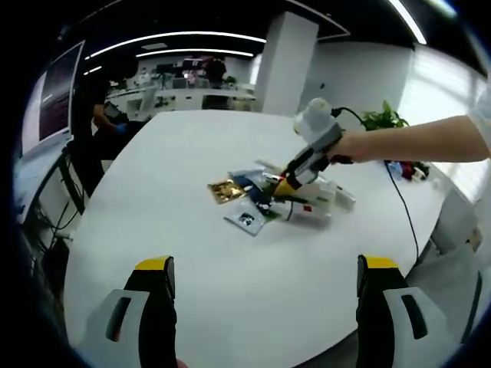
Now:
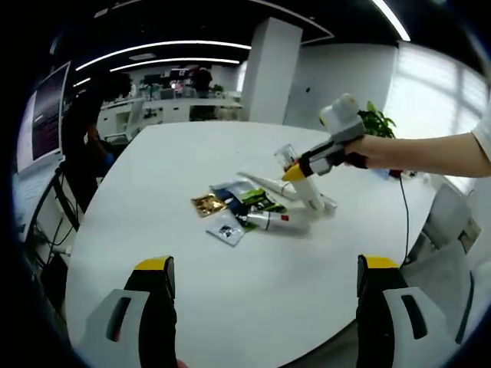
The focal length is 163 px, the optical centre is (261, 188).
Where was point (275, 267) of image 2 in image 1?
[296, 260]
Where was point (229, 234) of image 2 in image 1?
[249, 223]
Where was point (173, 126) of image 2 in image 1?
[185, 115]
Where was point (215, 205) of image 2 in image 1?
[234, 191]
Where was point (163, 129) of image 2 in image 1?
[175, 117]
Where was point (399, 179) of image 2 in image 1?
[410, 180]
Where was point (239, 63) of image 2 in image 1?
[253, 56]
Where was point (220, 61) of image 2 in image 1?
[234, 53]
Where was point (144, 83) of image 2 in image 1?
[156, 73]
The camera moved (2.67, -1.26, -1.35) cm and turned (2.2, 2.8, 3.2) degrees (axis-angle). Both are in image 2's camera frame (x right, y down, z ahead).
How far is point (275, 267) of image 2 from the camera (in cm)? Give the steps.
Same point in image 1: (296, 260)
Lens distortion: too large to triangulate
Estimated depth ≈ 23.8 cm
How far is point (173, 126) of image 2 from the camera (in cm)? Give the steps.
Same point in image 1: (185, 115)
Lens distortion: too large to triangulate
Estimated depth ≈ 81.3 cm
